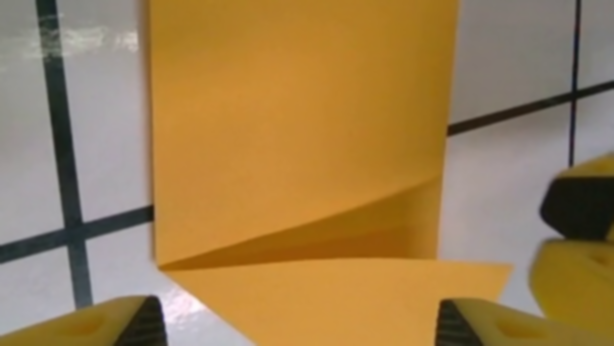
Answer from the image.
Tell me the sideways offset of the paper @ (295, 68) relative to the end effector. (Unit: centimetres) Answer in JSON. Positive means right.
{"right_cm": -0.1}
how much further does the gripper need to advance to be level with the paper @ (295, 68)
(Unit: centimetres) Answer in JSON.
{"value_cm": 7.9}
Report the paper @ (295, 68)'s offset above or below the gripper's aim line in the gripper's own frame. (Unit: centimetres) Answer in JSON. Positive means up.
{"up_cm": 0.9}
